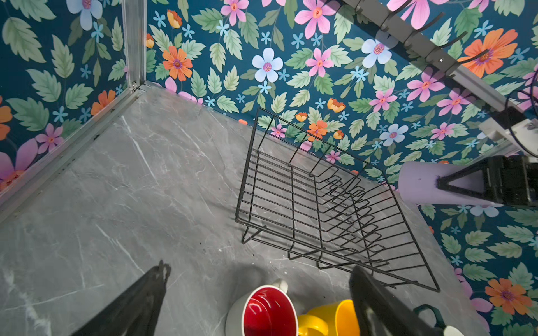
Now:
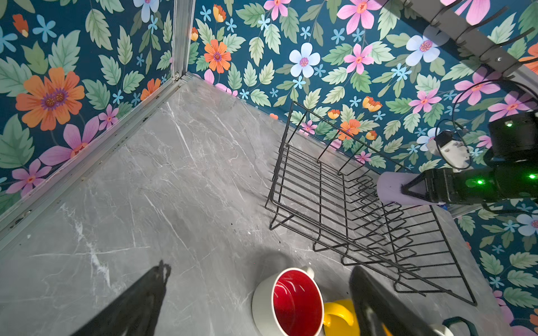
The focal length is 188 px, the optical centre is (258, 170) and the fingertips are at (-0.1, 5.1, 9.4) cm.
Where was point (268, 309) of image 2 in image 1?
[239, 334]
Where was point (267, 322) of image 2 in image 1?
out of view
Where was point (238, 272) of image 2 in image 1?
[209, 295]
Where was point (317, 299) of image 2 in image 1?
[291, 315]
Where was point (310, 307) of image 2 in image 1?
[284, 324]
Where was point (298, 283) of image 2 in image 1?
[272, 299]
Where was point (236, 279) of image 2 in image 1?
[207, 304]
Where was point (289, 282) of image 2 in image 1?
[263, 299]
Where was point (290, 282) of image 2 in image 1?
[265, 298]
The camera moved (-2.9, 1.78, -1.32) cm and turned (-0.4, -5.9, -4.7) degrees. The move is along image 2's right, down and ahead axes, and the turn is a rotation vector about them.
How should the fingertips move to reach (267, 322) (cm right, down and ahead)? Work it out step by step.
In image 1: out of view, so can't triangulate
Depth ~ 26.2 cm
Right of the camera ~ 1.4 cm
Down from the camera ~ 20.0 cm
Offset = (right, down, depth) - fingertips = (1.4, 20.0, 26.2) - (-0.1, 5.1, 9.4) = (1.5, 14.9, 16.8) cm
Between the fingers? no
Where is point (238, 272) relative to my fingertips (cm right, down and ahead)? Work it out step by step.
In image 1: (209, 295)
Lens distortion: small
Corrected for the turn = (209, 295) rotated by (0.4, 5.9, 4.7) degrees = (220, 287)
Disparity in x = 220 - 238 = -18 px
Pixels from centre = 220 - 258 = -38 px
Depth = (focal length * move right - pixels from centre * move ahead) / disparity = (188 * (-2.9) - (-38) * (-1.32)) / (-18) = (-545.2 - 50.16) / (-18) = -595.36 / (-18) = 33.1 cm
Right of the camera ~ -3.5 cm
Down from the camera ~ 16.8 cm
Offset = (right, down, depth) - fingertips = (-3.5, 16.8, 33.1) - (-0.1, 5.1, 9.4) = (-3.4, 11.7, 23.7) cm
Between the fingers? no
